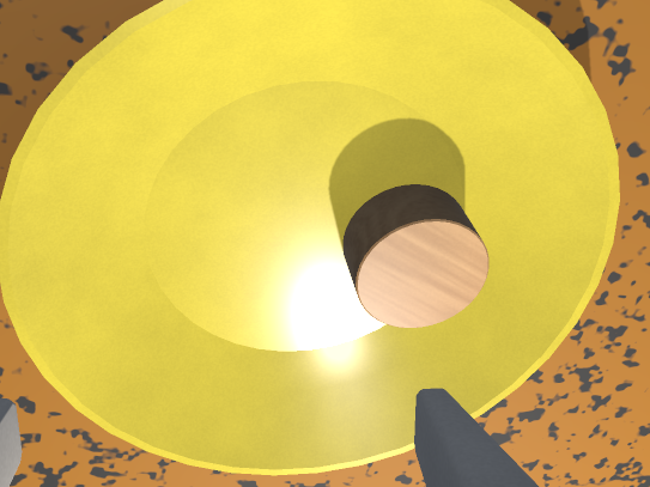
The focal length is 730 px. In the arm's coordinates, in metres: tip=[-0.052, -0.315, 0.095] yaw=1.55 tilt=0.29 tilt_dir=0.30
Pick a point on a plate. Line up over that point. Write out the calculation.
Plate: pixel (256, 190)
Where the gripper would land: (202, 193)
Gap right in the picture ≈ 0.016 m
Gap up in the picture ≈ -0.001 m
Picture right, in the arm's axes = (cos(yaw), sin(yaw)) = (cos(1.55), sin(1.55)) = (0.021, 1.000)
Picture up, in the arm's axes = (-sin(yaw), cos(yaw)) = (-1.000, 0.021)
Move = gap right · picture right + gap up · picture up = 0.016 · (0.021, 1.000) + (-0.001) · (-1.000, 0.021) = (0.001, 0.016) m
Target = tip + move = (-0.052, -0.315) + (0.001, 0.016) = (-0.051, -0.299) m
Length of the move = √(0.001² + 0.016²) = 0.016 m
Already lined up (within 0.02 m)? 0.016 < 0.02, so yes
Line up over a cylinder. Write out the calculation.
Cylinder: pixel (414, 256)
Where the gripper would land: (202, 193)
Gap right in the picture ≈ 0.059 m
Gap up in the picture ≈ -0.013 m
Picture right, in the arm's axes = (cos(yaw), sin(yaw)) = (cos(1.55), sin(1.55)) = (0.021, 1.000)
Picture up, in the arm's axes = (-sin(yaw), cos(yaw)) = (-1.000, 0.021)
Move = gap right · picture right + gap up · picture up = 0.059 · (0.021, 1.000) + (-0.013) · (-1.000, 0.021) = (0.014, 0.059) m
Target = tip + move = (-0.052, -0.315) + (0.014, 0.059) = (-0.038, -0.256) m
Length of the move = √(0.014² + 0.059²) = 0.061 m
Already lined up (within 0.02 m)? 0.061 ≥ 0.02, so no
